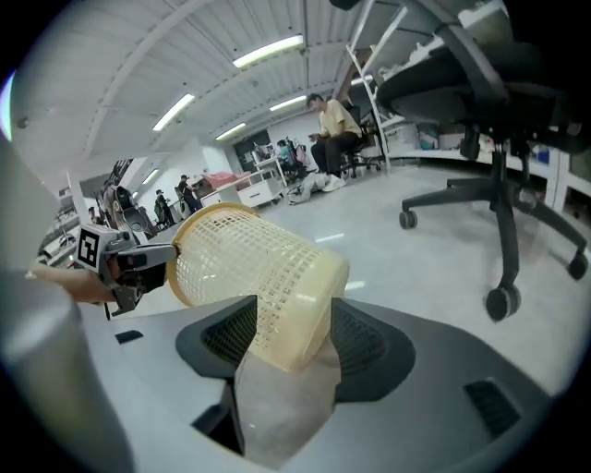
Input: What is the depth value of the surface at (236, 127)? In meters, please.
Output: 3.797
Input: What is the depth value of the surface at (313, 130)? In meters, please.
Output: 4.817
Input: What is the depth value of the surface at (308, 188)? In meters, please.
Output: 1.194
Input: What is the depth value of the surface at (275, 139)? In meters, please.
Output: 4.988
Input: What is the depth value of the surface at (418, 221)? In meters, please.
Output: 0.420
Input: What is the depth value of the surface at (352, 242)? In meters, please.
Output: 0.473
